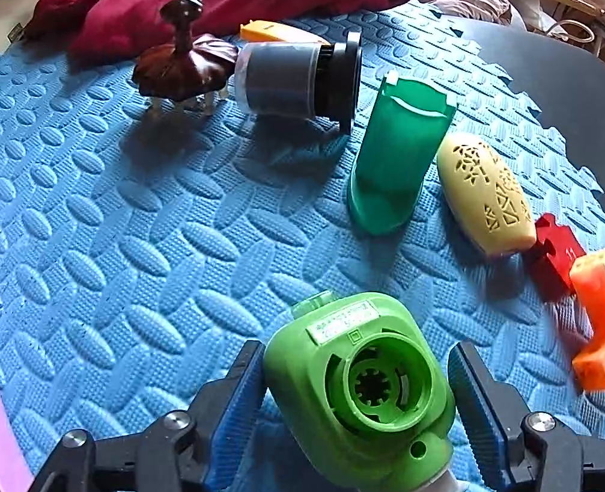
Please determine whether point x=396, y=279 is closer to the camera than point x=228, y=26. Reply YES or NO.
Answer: YES
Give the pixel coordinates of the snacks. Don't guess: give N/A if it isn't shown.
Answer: N/A
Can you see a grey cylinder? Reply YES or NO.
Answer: YES
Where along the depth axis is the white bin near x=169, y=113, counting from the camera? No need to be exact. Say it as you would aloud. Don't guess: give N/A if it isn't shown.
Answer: N/A
